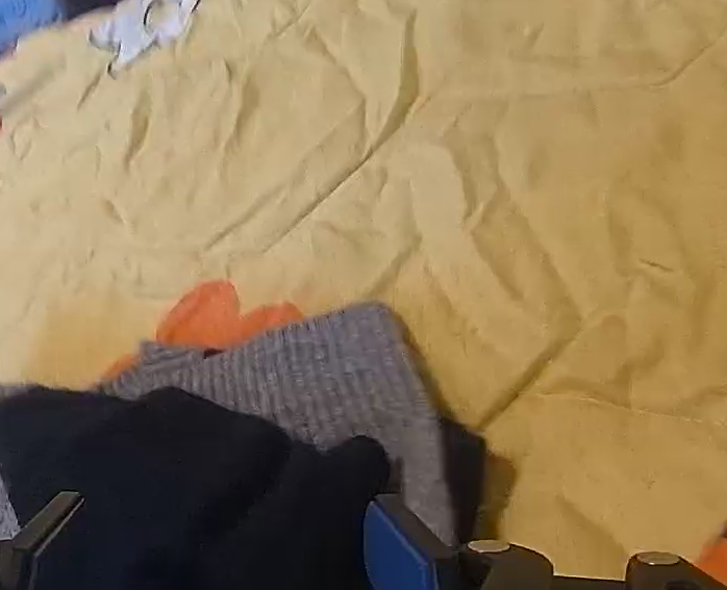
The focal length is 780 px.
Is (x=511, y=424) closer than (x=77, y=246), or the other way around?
(x=511, y=424)

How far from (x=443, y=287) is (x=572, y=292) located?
0.04m

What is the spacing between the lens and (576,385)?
20.8 centimetres

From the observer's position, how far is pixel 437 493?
0.607ft

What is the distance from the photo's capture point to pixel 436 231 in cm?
26.5

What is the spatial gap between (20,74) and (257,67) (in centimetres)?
26.0

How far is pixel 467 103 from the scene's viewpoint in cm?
29.9

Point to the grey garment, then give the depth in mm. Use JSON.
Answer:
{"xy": [331, 361], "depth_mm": 234}

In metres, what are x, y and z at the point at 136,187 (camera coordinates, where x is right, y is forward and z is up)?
(-0.111, 0.371, 0.054)

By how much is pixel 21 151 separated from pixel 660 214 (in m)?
0.38

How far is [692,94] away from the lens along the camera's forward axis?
250 millimetres

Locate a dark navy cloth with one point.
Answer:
[194, 493]

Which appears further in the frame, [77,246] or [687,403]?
[77,246]

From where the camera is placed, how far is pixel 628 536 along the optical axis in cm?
17.6

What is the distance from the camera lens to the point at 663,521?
0.17 metres

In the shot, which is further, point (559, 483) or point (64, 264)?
point (64, 264)

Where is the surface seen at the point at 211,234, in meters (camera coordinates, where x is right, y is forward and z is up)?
(-0.063, 0.319, 0.025)

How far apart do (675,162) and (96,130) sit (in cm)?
31.1

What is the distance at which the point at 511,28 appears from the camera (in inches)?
12.31
